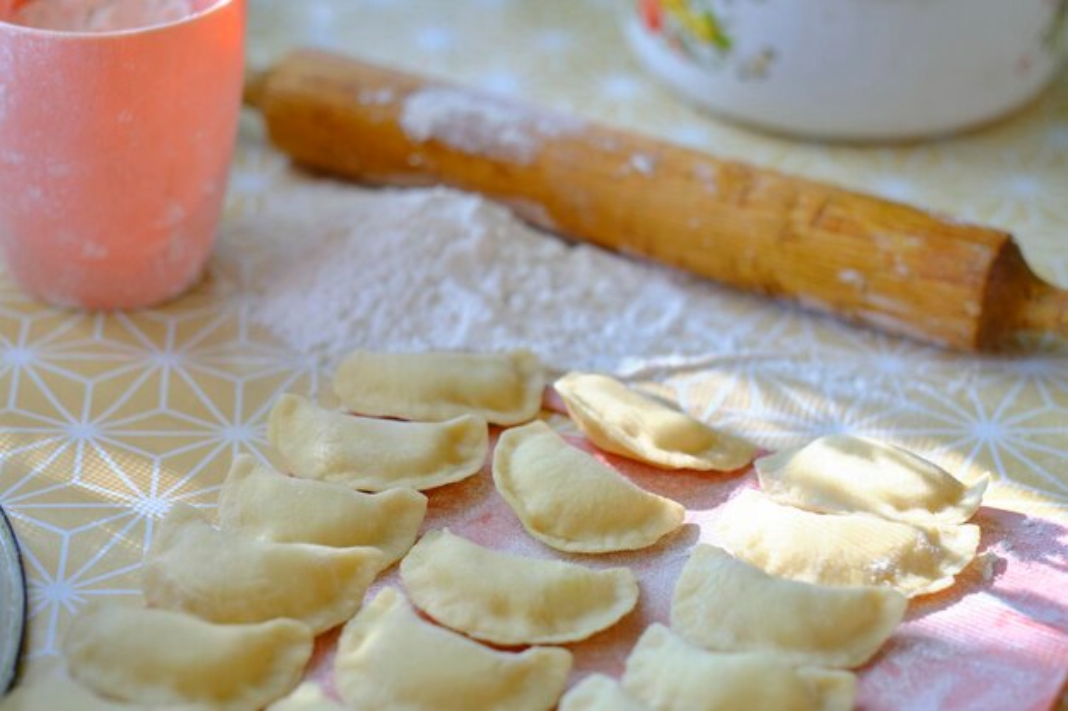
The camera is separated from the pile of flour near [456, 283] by 73 cm.
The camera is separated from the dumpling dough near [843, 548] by 60 cm.
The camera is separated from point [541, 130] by 78 cm.
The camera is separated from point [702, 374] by 71 cm.
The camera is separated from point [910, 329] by 72 cm.
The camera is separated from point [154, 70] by 67 cm.
